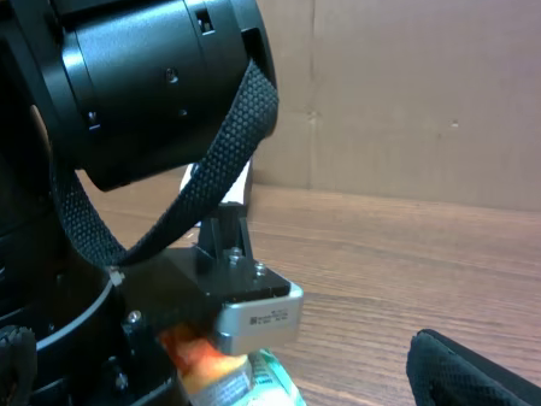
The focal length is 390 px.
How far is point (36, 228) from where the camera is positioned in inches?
4.20

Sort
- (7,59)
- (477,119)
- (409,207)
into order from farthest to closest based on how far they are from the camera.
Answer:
1. (409,207)
2. (477,119)
3. (7,59)

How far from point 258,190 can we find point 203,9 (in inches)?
21.88

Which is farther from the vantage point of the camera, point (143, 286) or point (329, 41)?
point (329, 41)

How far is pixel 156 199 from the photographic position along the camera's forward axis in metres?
0.631

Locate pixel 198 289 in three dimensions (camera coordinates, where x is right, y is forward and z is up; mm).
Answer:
(-28, 147, -33)

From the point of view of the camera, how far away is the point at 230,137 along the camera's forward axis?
0.332 ft

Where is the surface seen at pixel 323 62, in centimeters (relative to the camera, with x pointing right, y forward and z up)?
(7.3, 57.1, 20.2)

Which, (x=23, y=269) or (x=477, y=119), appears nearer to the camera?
(x=23, y=269)

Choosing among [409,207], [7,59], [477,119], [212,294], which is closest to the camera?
[7,59]

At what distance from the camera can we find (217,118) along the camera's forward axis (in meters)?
0.108

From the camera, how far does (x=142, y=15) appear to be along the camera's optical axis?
0.098 m

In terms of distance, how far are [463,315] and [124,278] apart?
1.112 feet

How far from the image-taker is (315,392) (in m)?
0.302

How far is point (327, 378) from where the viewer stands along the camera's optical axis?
0.313 meters

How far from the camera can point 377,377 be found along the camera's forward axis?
316 mm

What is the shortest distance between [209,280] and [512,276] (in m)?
0.398

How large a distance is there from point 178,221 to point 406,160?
0.543 metres

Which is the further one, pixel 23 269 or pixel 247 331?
pixel 247 331

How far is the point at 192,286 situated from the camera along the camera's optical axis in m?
0.148

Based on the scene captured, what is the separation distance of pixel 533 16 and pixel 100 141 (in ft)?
1.812

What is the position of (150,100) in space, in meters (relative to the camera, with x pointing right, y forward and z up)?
(-0.032, 0.099, 0.027)

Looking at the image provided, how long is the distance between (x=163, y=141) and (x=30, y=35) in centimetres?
4.2
